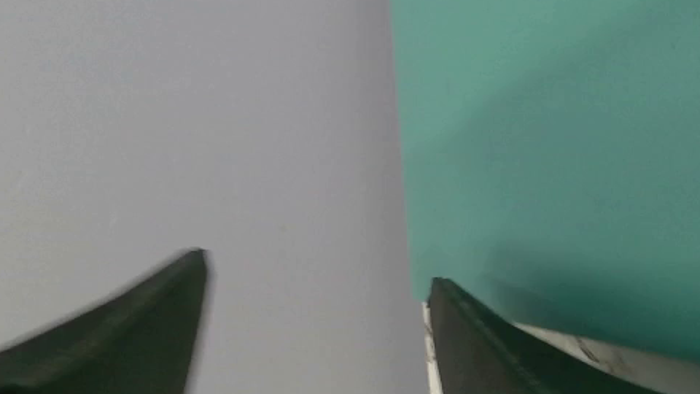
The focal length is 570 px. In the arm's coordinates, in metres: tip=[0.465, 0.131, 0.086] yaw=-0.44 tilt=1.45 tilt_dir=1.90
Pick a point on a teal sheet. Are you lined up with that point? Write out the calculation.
Teal sheet: at (595, 15)
Spot straight below the gripper: (496, 283)
Gap right in the image: about 0.037 m
Gap up in the image: about 0.063 m
Image right, in the arm's axes = (cos(yaw), sin(yaw)) = (cos(-0.44), sin(-0.44)) = (0.905, -0.426)
Image up, in the arm's axes = (-sin(yaw), cos(yaw)) = (0.426, 0.905)
Move = gap right * image right + gap up * image up = 0.037 * (0.905, -0.426) + 0.063 * (0.426, 0.905) = (0.060, 0.041) m
Target = tip + move = (0.465, 0.131) + (0.060, 0.041) = (0.525, 0.172) m
Distance to move = sqrt(0.060^2 + 0.041^2) = 0.073 m
Lined up (within 0.02 m)? 0.073 >= 0.02, so no
